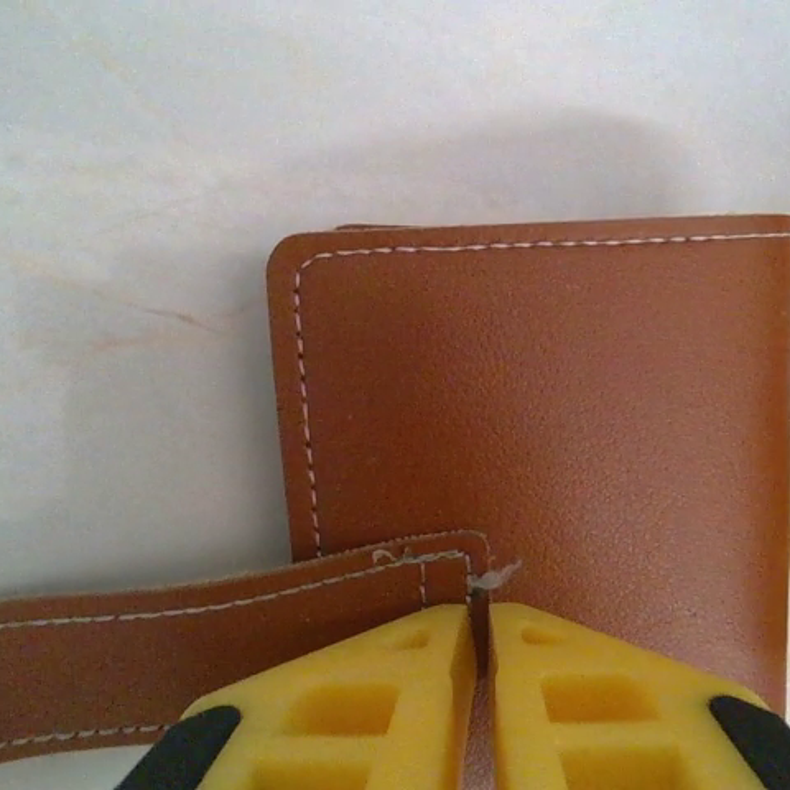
forward fingertip travel left to the wallet @ (560,412) ... 0.9 centimeters
Cam view up-or-down from the gripper axis for the wallet @ (560,412) ... up
side shift to align with the wallet @ (560,412) ... right by 1.2 centimeters
